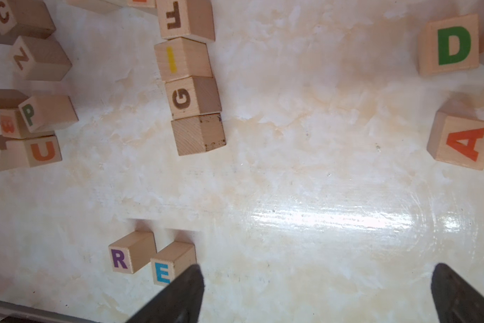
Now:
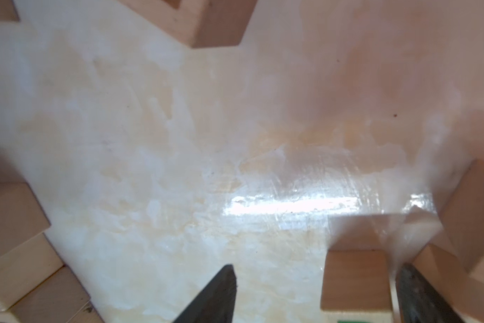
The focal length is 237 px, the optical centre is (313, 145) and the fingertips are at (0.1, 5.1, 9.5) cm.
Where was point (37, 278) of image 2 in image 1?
[203, 72]
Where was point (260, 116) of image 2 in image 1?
out of view
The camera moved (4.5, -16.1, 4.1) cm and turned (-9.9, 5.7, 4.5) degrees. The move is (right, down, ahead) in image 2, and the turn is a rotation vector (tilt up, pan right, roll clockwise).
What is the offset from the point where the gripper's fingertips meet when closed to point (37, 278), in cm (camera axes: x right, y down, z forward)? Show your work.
Same point in image 1: (203, 72)
Lens distortion: small
Without the rotation = (203, 72) rotated by (9.9, -5.7, -4.5) degrees = (155, 30)
Shift in y = 30 - 278 = -248 px
Pixels from centre = 30 - 145 = -115 px
Depth = (focal length * move down - pixels from centre * move ahead) / shift = (237 * (-16.1) - (-115) * 4.1) / (-248) = (-3815.7 - (-471.5)) / (-248) = -3344.2 / (-248) = 13.5 cm
Right of the camera ≈ -15.8 cm
Down from the camera ≈ 7.1 cm
From the fingertips = (right, down, depth) - fingertips = (-15.8, 7.1, 13.5) - (0.1, 5.1, 9.5) = (-15.9, 2.0, 4.0) cm
Between the fingers? no
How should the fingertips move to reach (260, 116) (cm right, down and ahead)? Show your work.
Same point in image 1: out of view, so can't triangulate
Depth ≈ 10.4 cm
Right of the camera = (x - centre x) * depth / focal length = (260 - 313) * 10.4 / 237 = -2.3 cm
Down from the camera = (y - centre y) * depth / focal length = (116 - 145) * 10.4 / 237 = -1.3 cm
From the fingertips = (right, down, depth) - fingertips = (-2.3, -1.3, 10.4) - (0.1, 5.1, 9.5) = (-2.4, -6.4, 0.9) cm
Between the fingers? no
